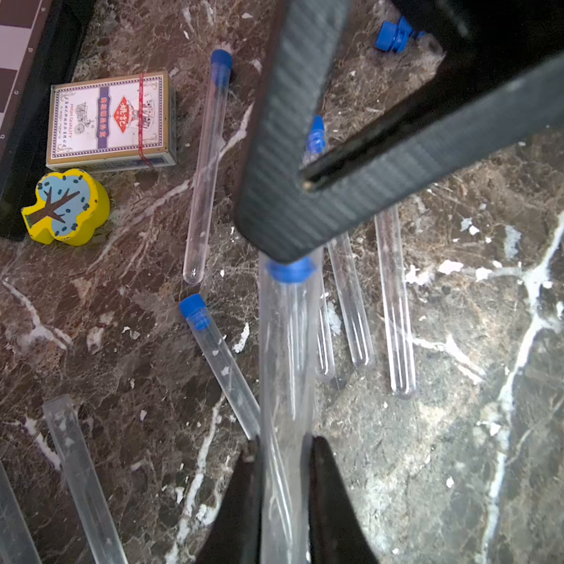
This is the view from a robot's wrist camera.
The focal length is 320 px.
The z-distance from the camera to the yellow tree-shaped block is 22.0 cm.
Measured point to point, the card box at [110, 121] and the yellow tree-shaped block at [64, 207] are 6.5 cm apart.
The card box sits 22.3 cm from the camera.
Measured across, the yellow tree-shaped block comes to 5.1 cm.
